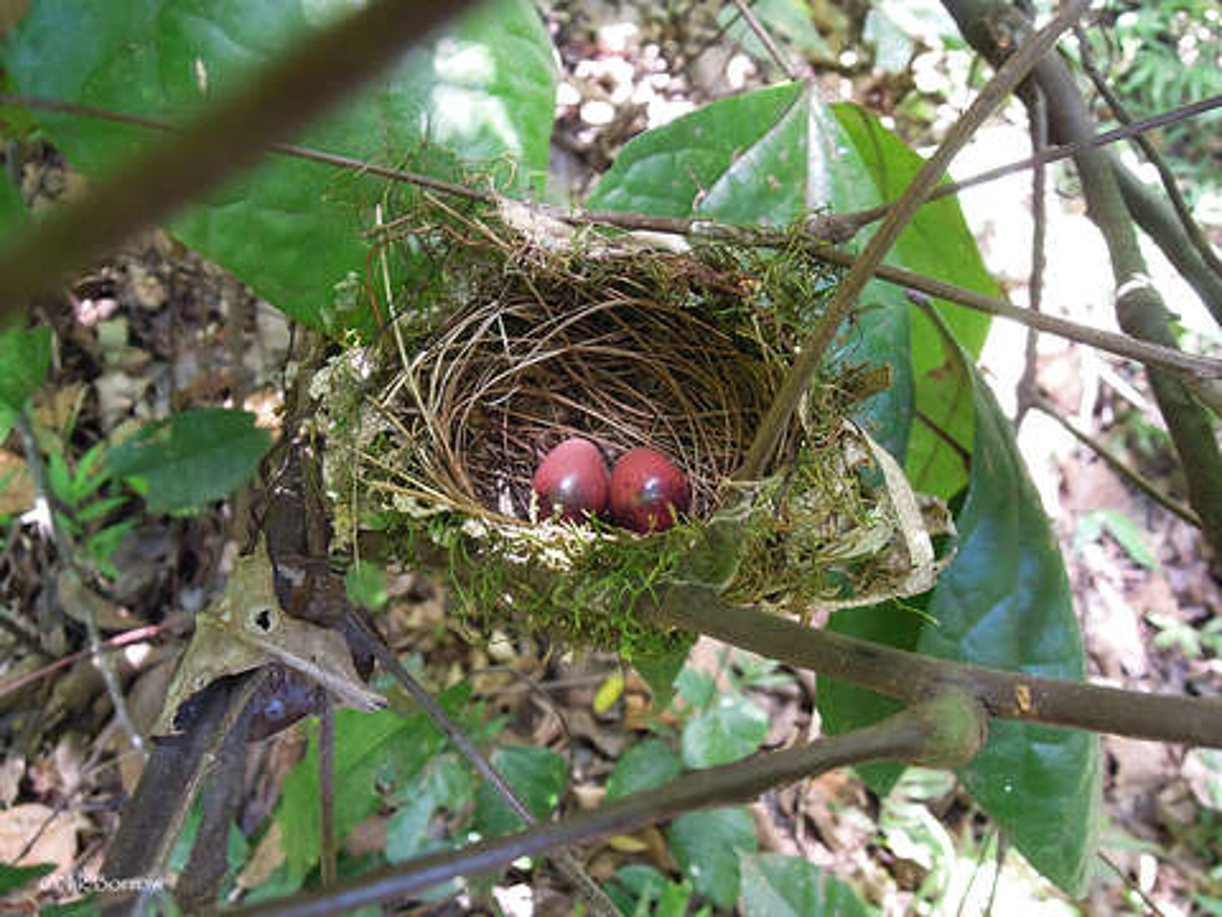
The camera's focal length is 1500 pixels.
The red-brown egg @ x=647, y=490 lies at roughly 16.0 inches from the camera.
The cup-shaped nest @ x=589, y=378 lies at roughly 17.2 inches from the camera.
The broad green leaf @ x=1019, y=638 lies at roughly 14.2 inches from the camera.
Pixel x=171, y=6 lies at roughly 12.6 inches from the camera.
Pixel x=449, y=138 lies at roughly 13.6 inches from the camera.
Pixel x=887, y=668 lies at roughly 10.2 inches from the camera.
